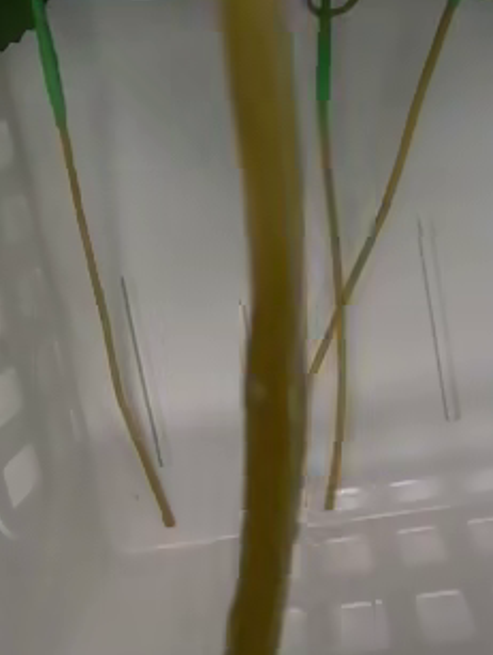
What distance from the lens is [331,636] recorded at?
26.3 cm

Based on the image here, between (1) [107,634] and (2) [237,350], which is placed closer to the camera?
(1) [107,634]

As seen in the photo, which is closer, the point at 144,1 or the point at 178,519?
the point at 144,1

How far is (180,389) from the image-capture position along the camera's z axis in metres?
0.312

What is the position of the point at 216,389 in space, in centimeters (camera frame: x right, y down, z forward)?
(-1.1, 2.3, 31.2)

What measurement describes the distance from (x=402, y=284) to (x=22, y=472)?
0.145 meters

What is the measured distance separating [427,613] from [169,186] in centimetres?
16.6

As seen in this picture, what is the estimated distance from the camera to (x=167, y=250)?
0.302m

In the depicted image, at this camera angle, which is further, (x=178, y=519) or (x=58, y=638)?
(x=178, y=519)

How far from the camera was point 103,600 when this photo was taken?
0.290 meters

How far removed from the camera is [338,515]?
1.042 feet

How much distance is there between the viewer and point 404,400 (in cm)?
31.1

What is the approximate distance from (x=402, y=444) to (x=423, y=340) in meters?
0.040

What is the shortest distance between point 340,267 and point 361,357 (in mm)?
34

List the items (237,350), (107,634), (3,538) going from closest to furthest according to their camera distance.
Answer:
(3,538), (107,634), (237,350)

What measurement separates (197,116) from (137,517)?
5.97 inches

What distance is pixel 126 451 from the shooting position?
317 millimetres

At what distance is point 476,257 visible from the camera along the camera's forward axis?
298 mm

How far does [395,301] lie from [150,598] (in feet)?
0.445

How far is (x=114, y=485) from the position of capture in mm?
319

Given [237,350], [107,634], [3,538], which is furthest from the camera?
[237,350]

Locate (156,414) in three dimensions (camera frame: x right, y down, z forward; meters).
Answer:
(-0.034, 0.033, 0.314)

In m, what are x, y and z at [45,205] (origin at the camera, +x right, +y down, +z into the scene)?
(-0.072, -0.044, 0.298)
